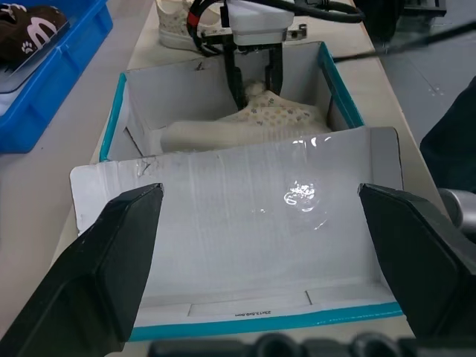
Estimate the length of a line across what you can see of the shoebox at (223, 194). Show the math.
Real size ≈ 24.0 cm
Edges: (75, 212), (400, 174)
Size in pixels = √((400 - 75)² + (212 - 174)²) = 327 px
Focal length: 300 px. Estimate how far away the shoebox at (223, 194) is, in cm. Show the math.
Depth = focal length × real size / size in pixels = 300 × 24.0 / 327 = 22.0 cm
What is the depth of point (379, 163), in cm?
21.7
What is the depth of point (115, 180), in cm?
22.2
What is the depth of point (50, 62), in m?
0.399
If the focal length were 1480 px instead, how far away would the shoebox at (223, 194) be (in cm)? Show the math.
Depth = focal length × real size / size in pixels = 1480 × 24.0 / 327 = 108.6 cm
